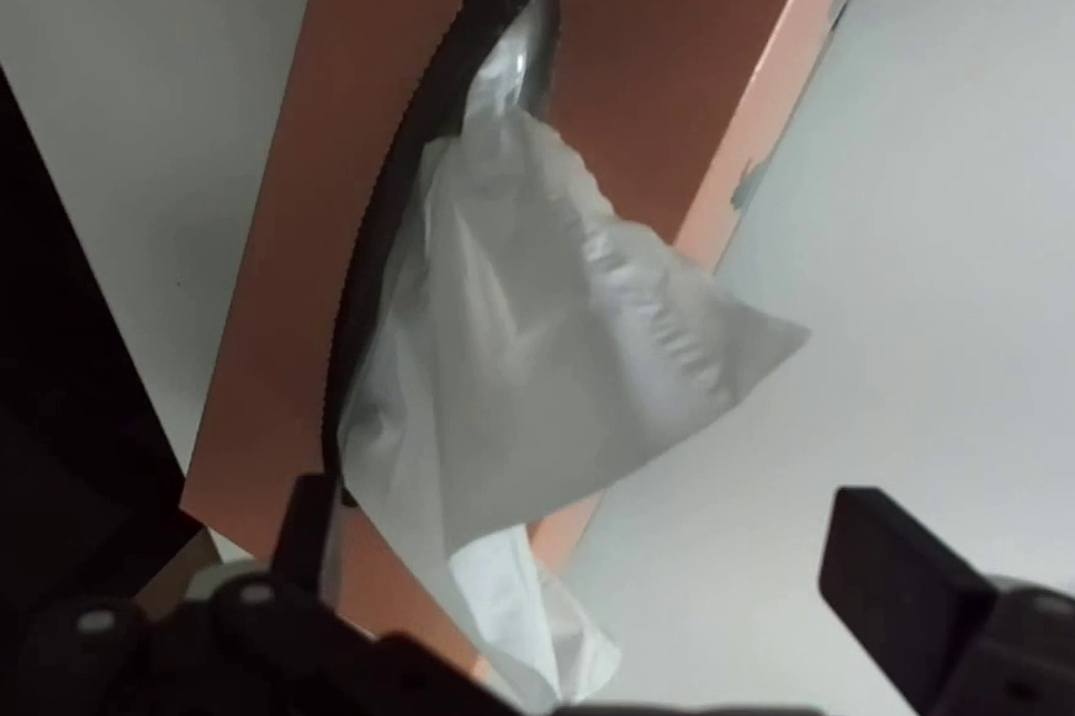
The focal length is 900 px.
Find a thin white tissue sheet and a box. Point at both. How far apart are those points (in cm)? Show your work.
Thin white tissue sheet: at (564, 353), depth ≈ 17.9 cm
Box: at (694, 38), depth ≈ 19.7 cm
Difference in the image plane ≈ 7.6 cm
Depth difference = 19.7 − 17.9 = 1.8 cm
Distance = √(difference in the image plane² + depth difference²) = √(7.6² + 1.8²) = 7.8 cm
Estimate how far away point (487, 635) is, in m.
0.192
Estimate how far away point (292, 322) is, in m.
0.266
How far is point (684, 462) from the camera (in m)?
0.348
